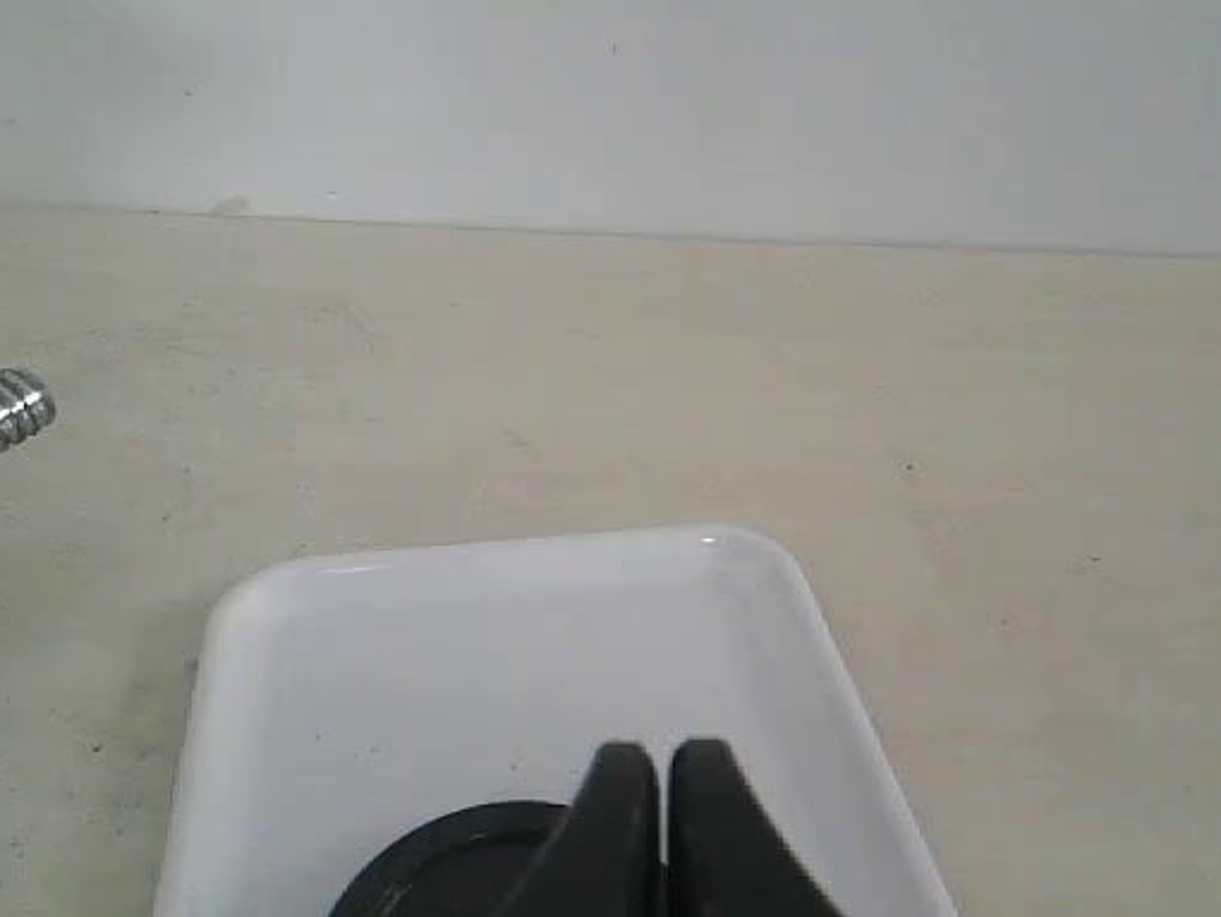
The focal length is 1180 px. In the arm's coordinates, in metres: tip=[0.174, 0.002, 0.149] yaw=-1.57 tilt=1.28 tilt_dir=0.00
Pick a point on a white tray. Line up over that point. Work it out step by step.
White tray: pixel (396, 688)
Spot straight below the gripper: below the image
Error right in the image ≈ -0.077 m
Error up in the image ≈ 0.180 m
Image right, in the arm's axes = (cos(yaw), sin(yaw)) = (cos(-1.57), sin(-1.57)) = (0.001, -1.000)
Image up, in the arm's axes = (-sin(yaw), cos(yaw)) = (1.000, 0.001)
Move = error right × image right + error up × image up = -0.077 × (0.001, -1.000) + 0.180 × (1.000, 0.001) = (0.180, 0.077) m
New position = tip + move = (0.174, 0.002) + (0.180, 0.077) = (0.354, 0.079) m
Distance to move = √(0.180² + 0.077²) = 0.196 m
Lined up already (within 0.02 m)? 0.196 ≥ 0.02, so no
